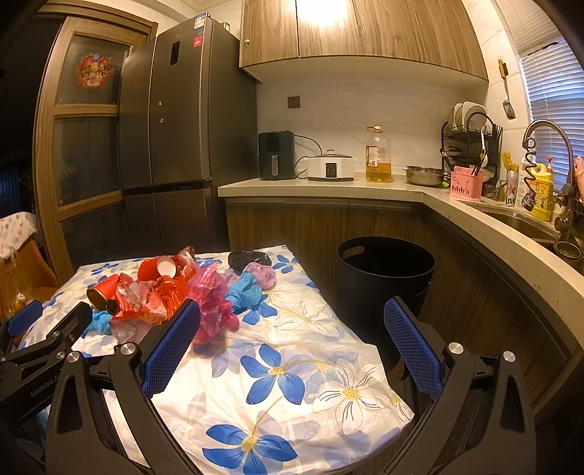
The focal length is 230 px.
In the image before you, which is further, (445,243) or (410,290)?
(445,243)

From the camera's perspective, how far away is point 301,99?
134.3cm

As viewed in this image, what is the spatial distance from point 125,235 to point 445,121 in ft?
7.711

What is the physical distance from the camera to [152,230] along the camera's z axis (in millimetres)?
1139

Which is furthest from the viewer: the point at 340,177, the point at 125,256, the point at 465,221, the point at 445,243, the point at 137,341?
the point at 125,256

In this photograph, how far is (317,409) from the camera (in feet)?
0.708

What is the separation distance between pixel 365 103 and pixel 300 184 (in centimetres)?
81.9

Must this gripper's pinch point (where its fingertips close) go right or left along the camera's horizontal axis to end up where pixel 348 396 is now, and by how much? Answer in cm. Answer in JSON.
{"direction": "right", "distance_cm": 7.2}

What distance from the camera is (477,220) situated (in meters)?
0.401

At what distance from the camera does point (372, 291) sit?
380mm

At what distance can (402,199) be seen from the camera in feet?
2.901

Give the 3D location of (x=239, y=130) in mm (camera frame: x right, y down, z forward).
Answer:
(-308, -659, 1230)

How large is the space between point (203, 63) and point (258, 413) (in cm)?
124.7

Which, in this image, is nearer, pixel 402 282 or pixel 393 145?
pixel 402 282

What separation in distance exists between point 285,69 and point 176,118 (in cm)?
74.5

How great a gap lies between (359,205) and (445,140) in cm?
93.4

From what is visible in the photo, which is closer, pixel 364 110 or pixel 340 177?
pixel 340 177

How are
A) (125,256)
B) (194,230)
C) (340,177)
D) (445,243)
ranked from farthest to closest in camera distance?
(125,256) → (340,177) → (194,230) → (445,243)

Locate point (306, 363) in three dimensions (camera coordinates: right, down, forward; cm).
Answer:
(2.2, 17.4, 28.2)

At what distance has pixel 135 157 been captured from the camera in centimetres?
101.5

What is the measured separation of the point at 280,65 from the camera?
1055 millimetres

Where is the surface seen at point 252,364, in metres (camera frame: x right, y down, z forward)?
(-0.054, 0.178, 0.284)

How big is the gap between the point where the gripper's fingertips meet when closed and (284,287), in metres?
0.368

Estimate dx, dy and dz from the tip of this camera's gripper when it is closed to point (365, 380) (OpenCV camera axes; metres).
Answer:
(0.098, 0.150, 0.115)

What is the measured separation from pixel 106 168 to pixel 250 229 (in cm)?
108.9

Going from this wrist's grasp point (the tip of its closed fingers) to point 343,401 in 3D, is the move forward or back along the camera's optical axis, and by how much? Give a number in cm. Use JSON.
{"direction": "forward", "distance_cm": 9.4}

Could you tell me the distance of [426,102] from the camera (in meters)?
1.126
